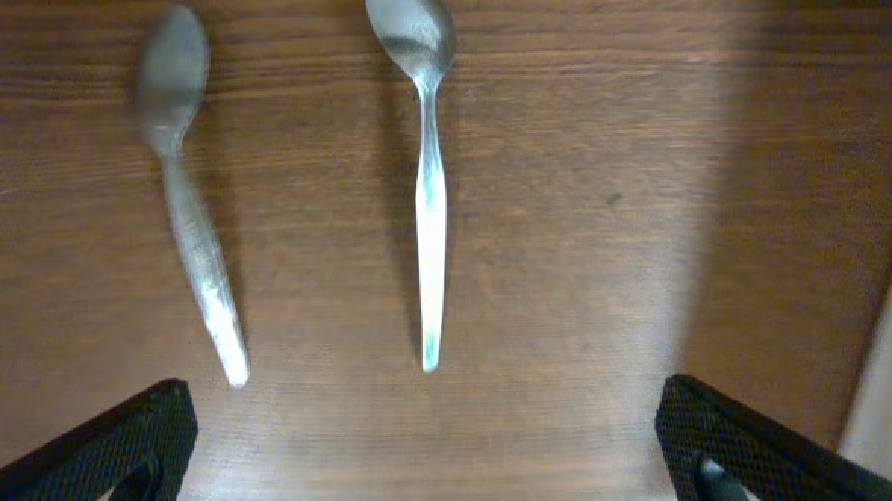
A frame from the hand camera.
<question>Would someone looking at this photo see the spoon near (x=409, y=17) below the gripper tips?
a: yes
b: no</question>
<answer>b: no</answer>
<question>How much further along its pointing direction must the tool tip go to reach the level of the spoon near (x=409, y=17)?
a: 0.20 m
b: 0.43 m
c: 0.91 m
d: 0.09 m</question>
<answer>d: 0.09 m</answer>
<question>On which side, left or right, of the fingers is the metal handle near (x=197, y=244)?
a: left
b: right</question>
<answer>a: left</answer>
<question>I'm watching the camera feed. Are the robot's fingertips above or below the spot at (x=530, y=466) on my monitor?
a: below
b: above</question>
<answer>b: above</answer>
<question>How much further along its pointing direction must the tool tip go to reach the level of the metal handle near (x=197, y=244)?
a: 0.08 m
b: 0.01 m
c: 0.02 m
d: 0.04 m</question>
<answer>a: 0.08 m</answer>
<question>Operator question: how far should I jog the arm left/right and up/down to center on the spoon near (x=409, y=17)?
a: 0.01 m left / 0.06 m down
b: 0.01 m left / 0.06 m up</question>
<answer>b: 0.01 m left / 0.06 m up</answer>
